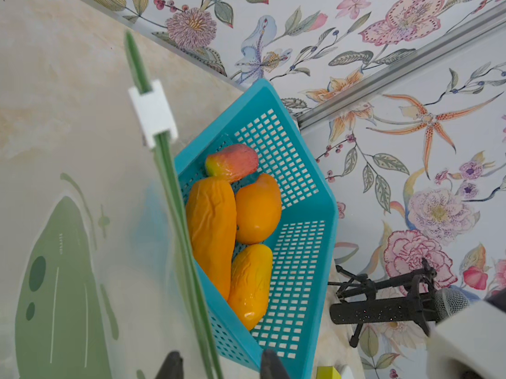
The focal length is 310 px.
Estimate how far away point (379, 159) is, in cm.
76.6
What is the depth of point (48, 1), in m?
0.355
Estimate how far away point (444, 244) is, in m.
0.666
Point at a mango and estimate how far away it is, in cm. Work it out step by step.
Location: (234, 162)
Opposite edges: (225, 147), (239, 179)
Size in pixels = √((239 − 225)² + (179 − 147)²) = 35 px
Physical size ≈ 4.9 cm
Distance = focal length × physical size / size in pixels = 310 × 4.9 / 35 = 43.4 cm
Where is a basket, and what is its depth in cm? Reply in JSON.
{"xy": [255, 122], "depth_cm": 52.9}
